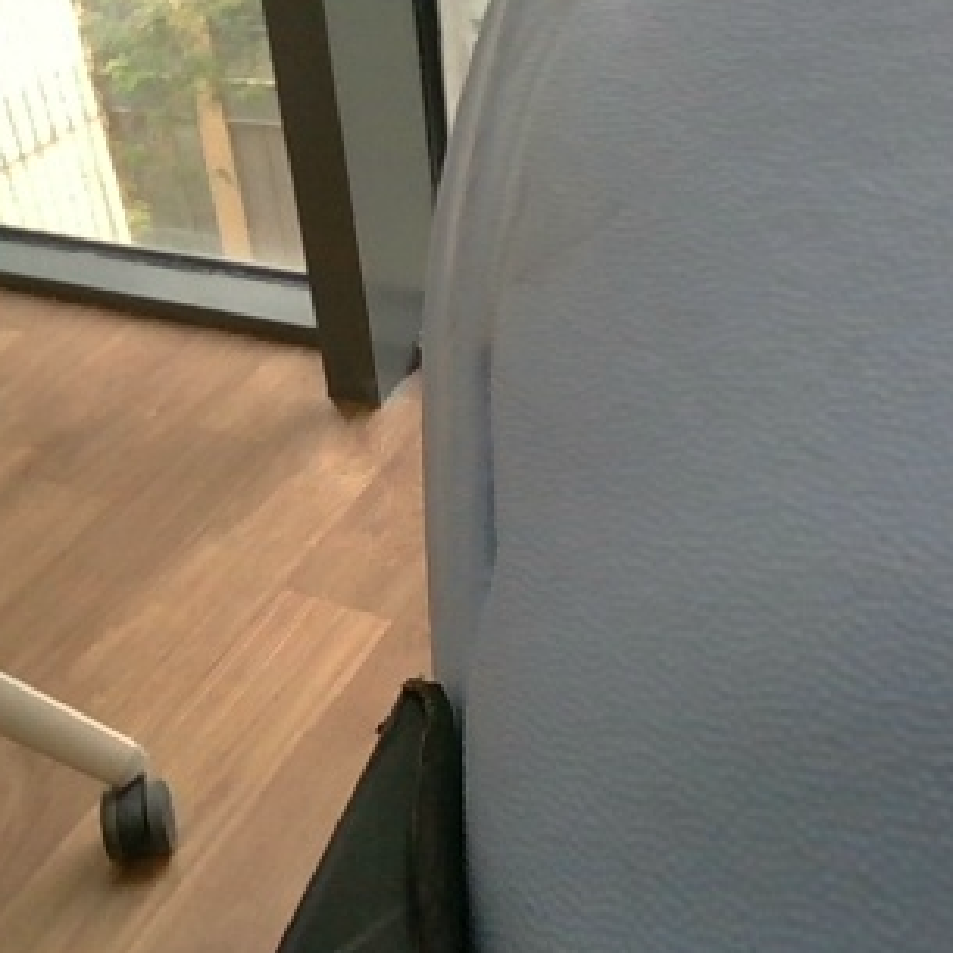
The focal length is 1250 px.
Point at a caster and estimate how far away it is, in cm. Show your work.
Location: (139, 813)
Edges: (131, 781), (144, 861)
Size in the image = sqrt((144 - 131)^2 + (861 - 781)^2) = 81 px
Actual size ≈ 5.2 cm
Distance from the camera = focal length * actual size / size in the image = 1250 * 5.2 / 81 = 80.2 cm
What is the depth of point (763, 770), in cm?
6.5
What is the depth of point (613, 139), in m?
0.079
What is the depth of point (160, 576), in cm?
101.8
